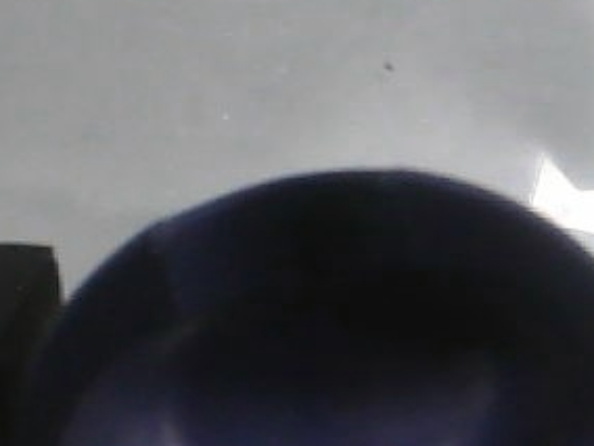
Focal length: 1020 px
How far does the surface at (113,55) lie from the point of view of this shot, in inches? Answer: It's about 5.7in away.
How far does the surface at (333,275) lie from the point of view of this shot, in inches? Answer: It's about 4.1in away.
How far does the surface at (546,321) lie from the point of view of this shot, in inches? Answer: It's about 4.1in away.
